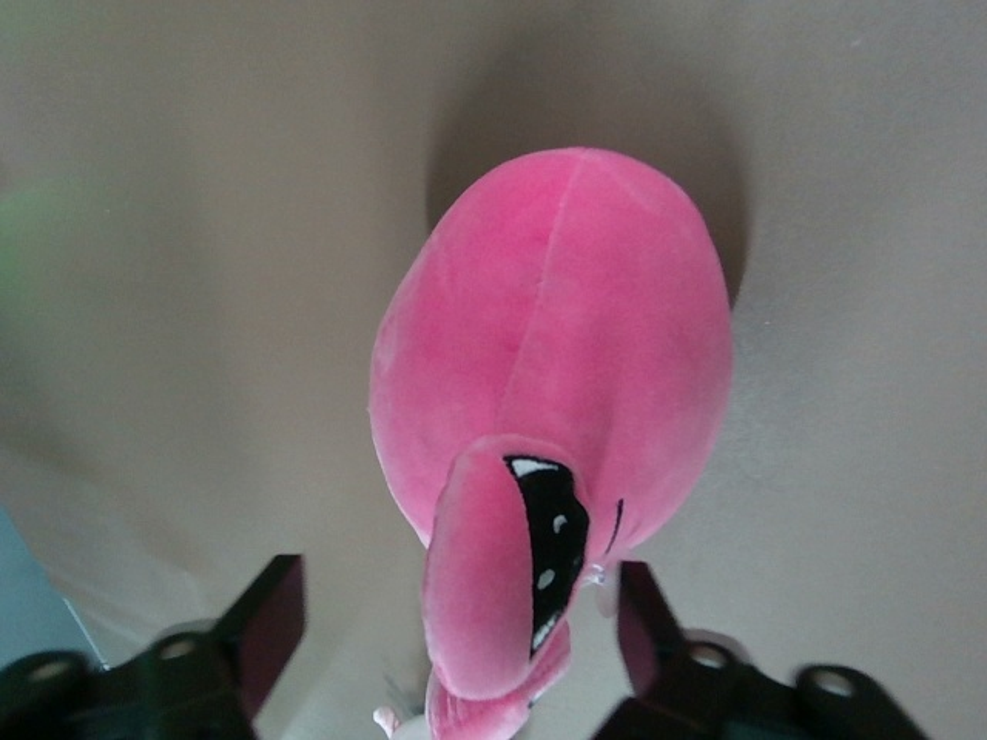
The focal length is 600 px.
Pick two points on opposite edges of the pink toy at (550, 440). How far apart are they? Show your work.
Physical size ≈ 18.3 cm
Opposite edges: (550, 151), (550, 685)
Size in pixels = 685 - 151 = 534 px
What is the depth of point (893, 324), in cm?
24.3
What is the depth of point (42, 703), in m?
0.094
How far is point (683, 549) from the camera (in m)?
0.352
